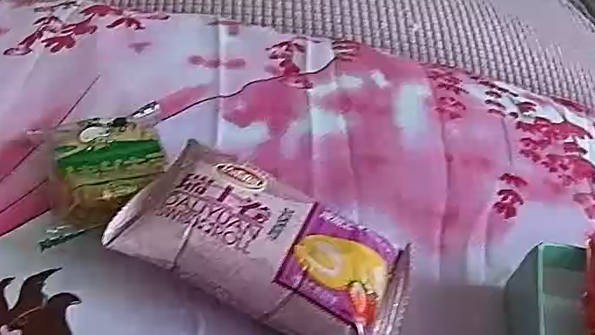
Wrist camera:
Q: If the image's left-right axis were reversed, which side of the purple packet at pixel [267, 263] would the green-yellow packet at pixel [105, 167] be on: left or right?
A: right
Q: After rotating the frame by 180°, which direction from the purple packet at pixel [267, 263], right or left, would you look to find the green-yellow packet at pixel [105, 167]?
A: right
